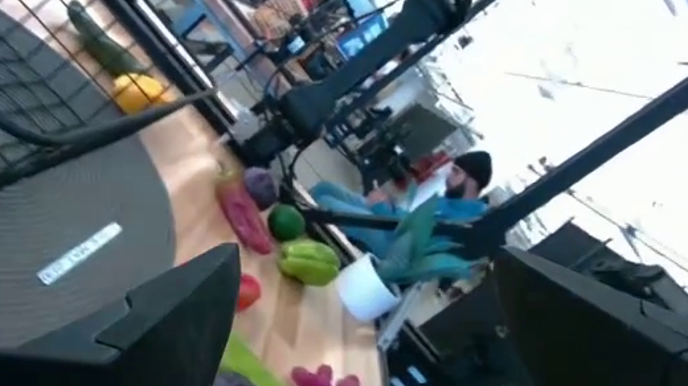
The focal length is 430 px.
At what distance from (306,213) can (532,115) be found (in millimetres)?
4056

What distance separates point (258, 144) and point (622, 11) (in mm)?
3645

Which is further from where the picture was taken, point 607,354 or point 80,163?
point 80,163

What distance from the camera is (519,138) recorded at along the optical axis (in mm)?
4296

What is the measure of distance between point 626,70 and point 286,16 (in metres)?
3.173

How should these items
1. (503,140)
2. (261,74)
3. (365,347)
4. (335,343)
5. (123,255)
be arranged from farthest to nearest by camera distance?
(503,140)
(261,74)
(365,347)
(335,343)
(123,255)

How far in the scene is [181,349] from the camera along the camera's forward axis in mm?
73

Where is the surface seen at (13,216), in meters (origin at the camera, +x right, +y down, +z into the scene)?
(-0.220, 0.015, 0.279)

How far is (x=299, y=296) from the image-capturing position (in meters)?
0.569

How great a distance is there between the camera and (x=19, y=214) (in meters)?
0.282

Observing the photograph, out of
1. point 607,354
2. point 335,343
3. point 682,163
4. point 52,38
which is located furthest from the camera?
point 682,163

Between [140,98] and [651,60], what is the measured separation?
409.5 cm

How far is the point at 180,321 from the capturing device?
0.236 feet

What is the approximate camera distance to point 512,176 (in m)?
4.359

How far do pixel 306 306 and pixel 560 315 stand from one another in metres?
0.509

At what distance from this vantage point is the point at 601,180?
13.412ft

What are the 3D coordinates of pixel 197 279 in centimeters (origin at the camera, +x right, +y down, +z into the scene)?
(-2.8, 1.7, 8.1)

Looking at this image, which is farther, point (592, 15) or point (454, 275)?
point (592, 15)

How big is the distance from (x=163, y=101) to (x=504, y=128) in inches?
168.55

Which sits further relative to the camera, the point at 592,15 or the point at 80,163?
the point at 592,15

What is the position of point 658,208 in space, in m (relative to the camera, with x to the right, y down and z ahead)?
(2.709, 0.131, 3.700)

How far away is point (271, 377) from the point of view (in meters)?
0.346

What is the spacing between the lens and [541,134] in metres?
4.218
